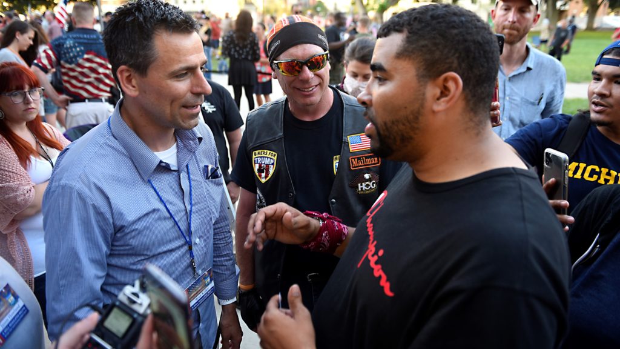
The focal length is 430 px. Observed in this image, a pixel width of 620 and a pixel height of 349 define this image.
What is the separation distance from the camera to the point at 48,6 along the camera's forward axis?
22.2 m

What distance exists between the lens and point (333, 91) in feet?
8.12

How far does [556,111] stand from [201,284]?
3063 millimetres

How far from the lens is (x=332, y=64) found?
8875mm

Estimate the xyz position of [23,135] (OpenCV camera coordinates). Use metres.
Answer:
(-1.93, -0.26, 2.90)

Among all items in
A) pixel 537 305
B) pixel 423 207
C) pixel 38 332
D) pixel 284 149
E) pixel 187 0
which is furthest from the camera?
pixel 187 0

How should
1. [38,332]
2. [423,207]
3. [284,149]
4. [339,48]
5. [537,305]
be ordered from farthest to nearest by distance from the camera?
[339,48] → [284,149] → [38,332] → [423,207] → [537,305]

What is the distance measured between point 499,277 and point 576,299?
0.94m

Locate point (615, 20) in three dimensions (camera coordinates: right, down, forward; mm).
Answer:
(33121, -16708, 46625)

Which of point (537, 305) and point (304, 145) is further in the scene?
point (304, 145)

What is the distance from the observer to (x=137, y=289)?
1.18 metres

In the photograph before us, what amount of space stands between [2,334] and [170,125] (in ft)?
3.16

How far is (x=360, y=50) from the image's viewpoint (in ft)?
12.6

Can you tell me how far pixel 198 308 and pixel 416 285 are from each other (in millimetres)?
1236

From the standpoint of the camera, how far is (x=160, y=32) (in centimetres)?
177

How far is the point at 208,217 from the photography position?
2.03 metres

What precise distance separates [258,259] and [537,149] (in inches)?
67.2

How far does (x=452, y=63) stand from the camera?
1234 mm

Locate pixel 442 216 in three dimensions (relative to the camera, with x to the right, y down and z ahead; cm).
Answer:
(36, 11, 116)

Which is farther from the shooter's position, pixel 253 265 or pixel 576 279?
pixel 253 265

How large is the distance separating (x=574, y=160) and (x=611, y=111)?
306 mm

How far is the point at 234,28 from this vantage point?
8.27 meters
